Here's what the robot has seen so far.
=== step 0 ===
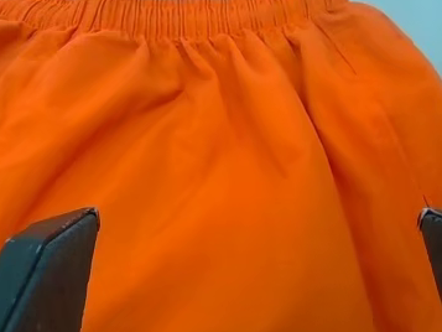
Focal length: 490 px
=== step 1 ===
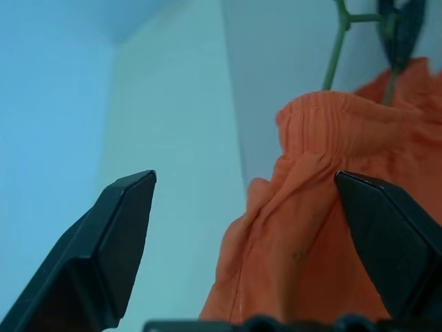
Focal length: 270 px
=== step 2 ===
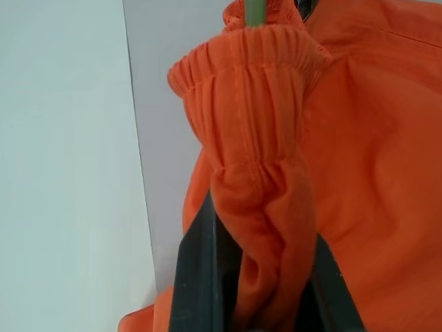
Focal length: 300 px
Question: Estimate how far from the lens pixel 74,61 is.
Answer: Looks like 38.2 centimetres.

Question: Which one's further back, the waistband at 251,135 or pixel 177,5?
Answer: That would be pixel 177,5.

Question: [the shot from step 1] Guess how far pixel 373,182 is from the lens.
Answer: About 8.5 centimetres from the camera.

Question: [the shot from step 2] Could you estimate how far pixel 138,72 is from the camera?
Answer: About 33.8 centimetres.

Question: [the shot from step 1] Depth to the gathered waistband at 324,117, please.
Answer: The camera is 10.8 centimetres from the gathered waistband at 324,117.

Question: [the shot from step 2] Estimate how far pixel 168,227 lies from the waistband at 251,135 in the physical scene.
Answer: That's roughly 24.2 centimetres.

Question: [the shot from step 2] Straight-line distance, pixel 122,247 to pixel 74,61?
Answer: approx 24.5 centimetres

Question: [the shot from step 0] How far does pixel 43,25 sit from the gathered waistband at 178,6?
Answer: Close to 6.6 centimetres.

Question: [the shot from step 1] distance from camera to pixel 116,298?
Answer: I'd estimate 6.8 centimetres.

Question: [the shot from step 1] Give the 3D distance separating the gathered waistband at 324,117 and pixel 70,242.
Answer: Straight line: 9.6 centimetres.

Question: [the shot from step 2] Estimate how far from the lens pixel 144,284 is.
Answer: The camera is 28.9 centimetres from pixel 144,284.

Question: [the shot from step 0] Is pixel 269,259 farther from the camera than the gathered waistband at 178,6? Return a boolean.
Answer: False

